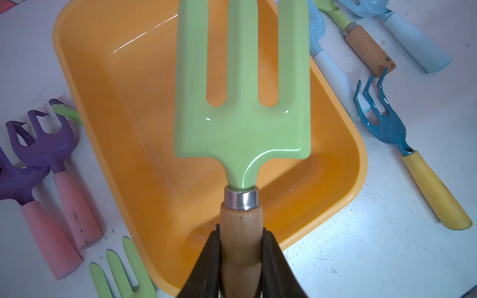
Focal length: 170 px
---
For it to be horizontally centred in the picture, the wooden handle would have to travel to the left.
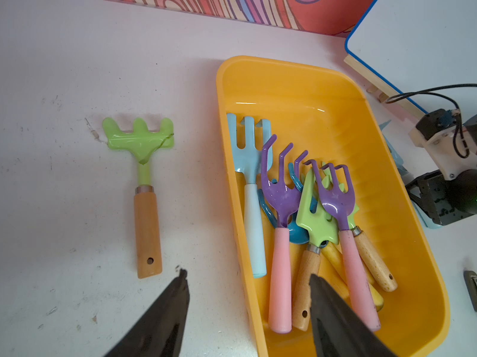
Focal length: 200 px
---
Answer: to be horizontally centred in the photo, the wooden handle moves right.
